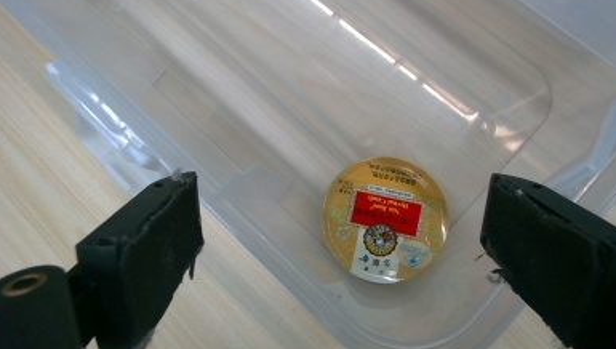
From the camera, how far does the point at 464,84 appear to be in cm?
22.2

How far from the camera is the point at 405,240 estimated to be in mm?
187

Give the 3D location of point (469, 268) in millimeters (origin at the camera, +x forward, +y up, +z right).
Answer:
(209, -56, 97)

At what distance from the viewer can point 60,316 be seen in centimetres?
5.4

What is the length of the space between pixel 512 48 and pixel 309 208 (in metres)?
0.167

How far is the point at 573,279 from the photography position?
0.066 m

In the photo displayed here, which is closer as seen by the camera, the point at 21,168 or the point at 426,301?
the point at 426,301

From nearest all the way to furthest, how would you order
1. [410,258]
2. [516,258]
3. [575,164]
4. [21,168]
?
[516,258]
[410,258]
[575,164]
[21,168]

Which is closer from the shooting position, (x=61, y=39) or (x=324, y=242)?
(x=324, y=242)

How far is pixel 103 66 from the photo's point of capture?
9.80 inches

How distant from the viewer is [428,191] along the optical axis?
0.191 meters

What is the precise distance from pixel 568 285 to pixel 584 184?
183 millimetres

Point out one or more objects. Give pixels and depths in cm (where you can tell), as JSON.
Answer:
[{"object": "round gold tin", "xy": [388, 218], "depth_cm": 18.9}, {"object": "clear plastic box", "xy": [237, 122]}]

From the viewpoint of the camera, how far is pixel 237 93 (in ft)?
0.775

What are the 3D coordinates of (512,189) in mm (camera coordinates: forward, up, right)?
(84, -4, 50)

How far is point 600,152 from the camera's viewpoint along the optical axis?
0.685ft

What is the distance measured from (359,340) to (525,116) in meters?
0.173

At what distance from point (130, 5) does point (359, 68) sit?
173 mm
